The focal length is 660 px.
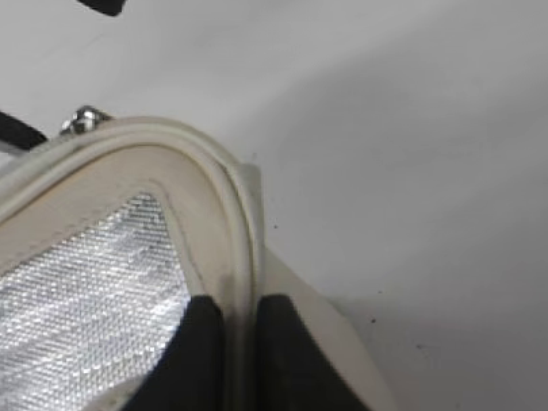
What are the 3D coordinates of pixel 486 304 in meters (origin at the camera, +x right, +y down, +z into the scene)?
(0.067, 0.032, 0.214)

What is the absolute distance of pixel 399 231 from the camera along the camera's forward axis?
0.235 meters

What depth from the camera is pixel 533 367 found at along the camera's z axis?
0.201 meters

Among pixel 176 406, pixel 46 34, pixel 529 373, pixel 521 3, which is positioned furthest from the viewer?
pixel 46 34

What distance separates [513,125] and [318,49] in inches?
3.50

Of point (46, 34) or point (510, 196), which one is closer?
point (510, 196)

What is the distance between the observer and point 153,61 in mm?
319

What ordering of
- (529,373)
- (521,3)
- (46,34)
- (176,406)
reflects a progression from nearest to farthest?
(176,406)
(529,373)
(521,3)
(46,34)

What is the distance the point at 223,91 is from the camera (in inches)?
11.58

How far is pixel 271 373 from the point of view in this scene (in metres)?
0.091

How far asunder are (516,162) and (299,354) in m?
0.161

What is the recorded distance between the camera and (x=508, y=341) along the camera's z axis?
20.7cm

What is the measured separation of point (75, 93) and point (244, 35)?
0.301ft

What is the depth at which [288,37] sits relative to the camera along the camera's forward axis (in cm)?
29.4

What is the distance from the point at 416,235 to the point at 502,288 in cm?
3.3

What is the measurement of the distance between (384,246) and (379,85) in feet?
0.226

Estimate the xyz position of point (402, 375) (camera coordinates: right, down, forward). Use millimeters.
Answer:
(41, 54, 214)

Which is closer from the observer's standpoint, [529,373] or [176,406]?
[176,406]

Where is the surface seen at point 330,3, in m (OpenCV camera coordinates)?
(0.025, -0.088, 0.293)

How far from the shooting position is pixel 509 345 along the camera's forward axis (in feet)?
0.677

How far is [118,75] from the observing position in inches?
12.73

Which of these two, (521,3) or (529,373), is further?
(521,3)

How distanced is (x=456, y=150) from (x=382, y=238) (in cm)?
4.2
